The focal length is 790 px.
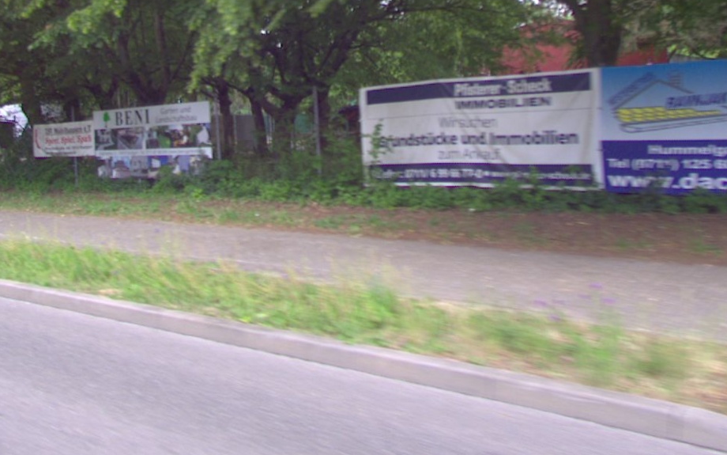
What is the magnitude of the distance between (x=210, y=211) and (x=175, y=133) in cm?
264

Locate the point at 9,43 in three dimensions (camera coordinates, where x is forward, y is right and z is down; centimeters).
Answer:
(1531, -729, -364)

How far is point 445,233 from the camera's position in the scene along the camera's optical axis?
1019 centimetres

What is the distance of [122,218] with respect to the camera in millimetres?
13741

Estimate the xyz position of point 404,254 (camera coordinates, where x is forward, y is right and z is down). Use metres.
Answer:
(9.06, 0.45, 0.28)

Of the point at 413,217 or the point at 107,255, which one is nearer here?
the point at 107,255

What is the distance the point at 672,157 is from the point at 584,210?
1305mm

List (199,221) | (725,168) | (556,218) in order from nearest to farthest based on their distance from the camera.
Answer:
1. (725,168)
2. (556,218)
3. (199,221)

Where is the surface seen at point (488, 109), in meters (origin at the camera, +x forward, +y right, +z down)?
(11.48, 1.79, -1.66)

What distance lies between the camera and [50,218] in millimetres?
14821

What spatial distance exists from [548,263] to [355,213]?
4.85 meters

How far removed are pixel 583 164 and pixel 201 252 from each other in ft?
17.0

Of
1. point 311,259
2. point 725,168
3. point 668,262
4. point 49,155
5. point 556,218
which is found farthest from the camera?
point 49,155

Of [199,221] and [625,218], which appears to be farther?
[199,221]

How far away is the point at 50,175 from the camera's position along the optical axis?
19.1 m

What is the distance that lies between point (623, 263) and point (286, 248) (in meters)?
3.91

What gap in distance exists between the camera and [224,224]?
12221mm

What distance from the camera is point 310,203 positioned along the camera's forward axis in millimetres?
13369

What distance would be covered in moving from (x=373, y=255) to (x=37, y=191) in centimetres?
1206

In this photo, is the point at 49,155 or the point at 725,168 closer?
the point at 725,168

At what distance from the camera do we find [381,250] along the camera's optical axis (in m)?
9.43

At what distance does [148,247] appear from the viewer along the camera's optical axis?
34.7 ft

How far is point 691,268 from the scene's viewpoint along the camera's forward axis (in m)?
7.73
